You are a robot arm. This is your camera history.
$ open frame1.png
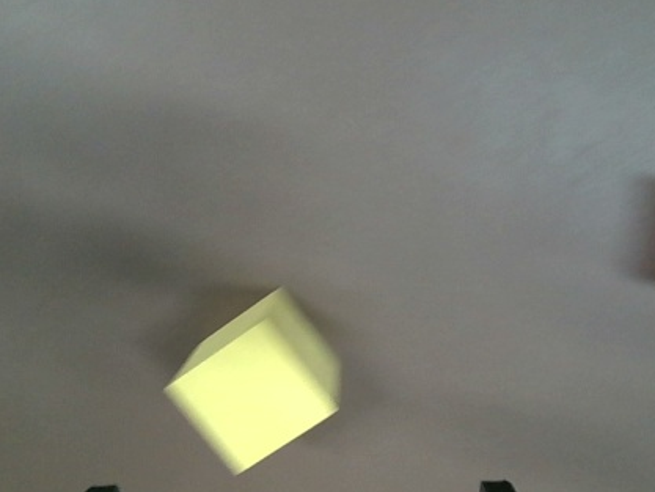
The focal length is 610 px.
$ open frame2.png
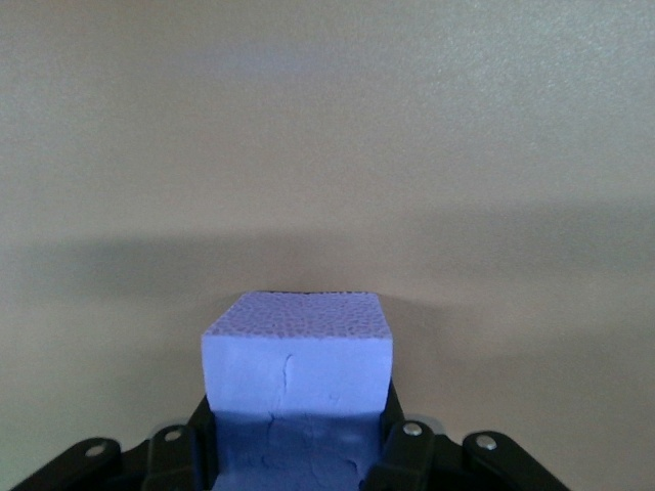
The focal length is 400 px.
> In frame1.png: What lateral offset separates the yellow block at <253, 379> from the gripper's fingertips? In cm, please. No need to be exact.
3 left
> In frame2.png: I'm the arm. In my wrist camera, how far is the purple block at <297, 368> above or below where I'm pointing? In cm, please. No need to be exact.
3 up
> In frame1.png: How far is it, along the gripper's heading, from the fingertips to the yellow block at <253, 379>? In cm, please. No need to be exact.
13
